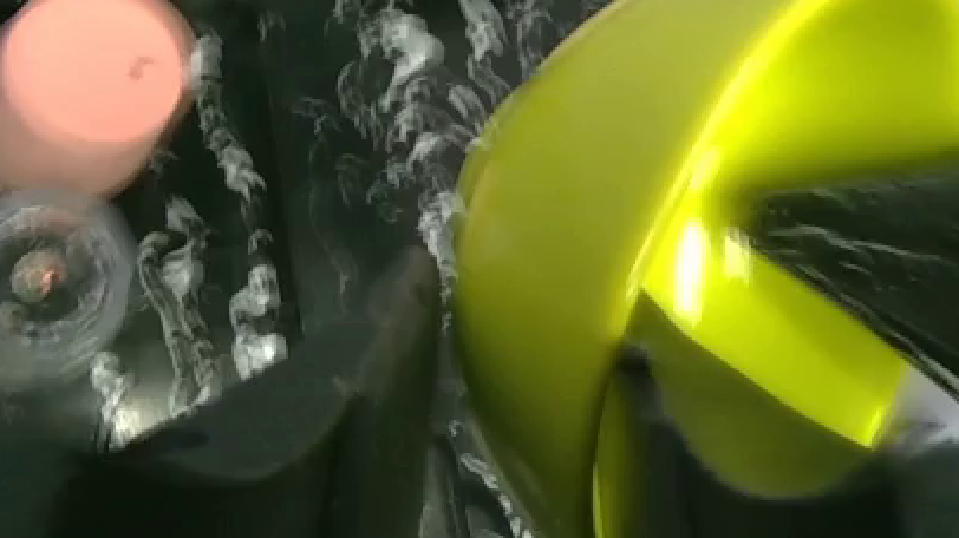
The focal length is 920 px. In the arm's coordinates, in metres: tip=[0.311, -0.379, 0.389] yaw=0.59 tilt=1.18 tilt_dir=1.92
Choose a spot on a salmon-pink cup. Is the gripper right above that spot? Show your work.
Salmon-pink cup: pixel (67, 102)
Spot straight below the gripper: (149, 352)
Offset right in the picture ≈ -0.058 m
Offset up in the picture ≈ 0.080 m
Picture right, in the arm's axes = (cos(yaw), sin(yaw)) = (cos(0.59), sin(0.59)) = (0.831, 0.556)
Picture up, in the arm's axes = (-sin(yaw), cos(yaw)) = (-0.556, 0.831)
Move = offset right × picture right + offset up × picture up = -0.058 × (0.831, 0.556) + 0.080 × (-0.556, 0.831) = (-0.093, 0.034) m
New position = tip + move = (0.311, -0.379) + (-0.093, 0.034) = (0.218, -0.345) m
Length of the move = √((-0.093)² + 0.034²) = 0.099 m
Lined up (within 0.02 m)? 0.099 ≥ 0.02, so no
